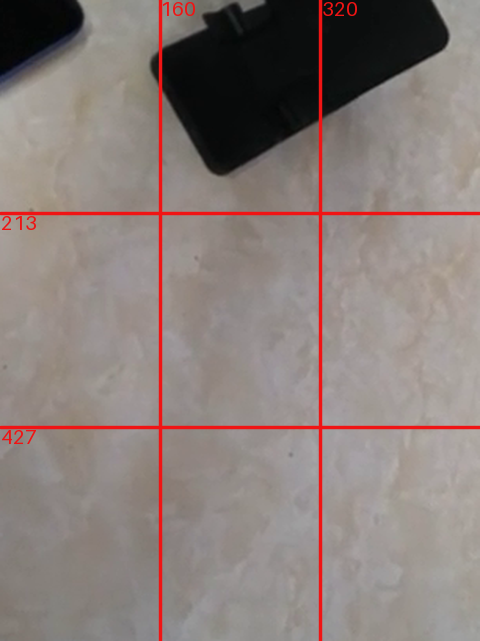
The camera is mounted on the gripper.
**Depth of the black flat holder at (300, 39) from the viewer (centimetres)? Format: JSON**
{"result_cm": 35.3}

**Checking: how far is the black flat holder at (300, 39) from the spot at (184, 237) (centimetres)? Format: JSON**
{"result_cm": 10.9}

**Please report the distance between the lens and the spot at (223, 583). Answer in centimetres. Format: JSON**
{"result_cm": 37.6}

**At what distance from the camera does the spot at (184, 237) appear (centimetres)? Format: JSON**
{"result_cm": 38.6}

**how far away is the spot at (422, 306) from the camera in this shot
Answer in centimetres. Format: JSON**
{"result_cm": 45.8}

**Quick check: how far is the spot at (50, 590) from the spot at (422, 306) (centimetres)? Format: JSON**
{"result_cm": 25.8}

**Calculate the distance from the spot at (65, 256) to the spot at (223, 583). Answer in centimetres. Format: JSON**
{"result_cm": 17.2}

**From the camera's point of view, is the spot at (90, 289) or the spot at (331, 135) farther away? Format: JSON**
{"result": "spot at (331, 135)"}

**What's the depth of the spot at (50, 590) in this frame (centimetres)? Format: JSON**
{"result_cm": 33.5}

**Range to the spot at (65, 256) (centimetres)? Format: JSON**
{"result_cm": 35.5}

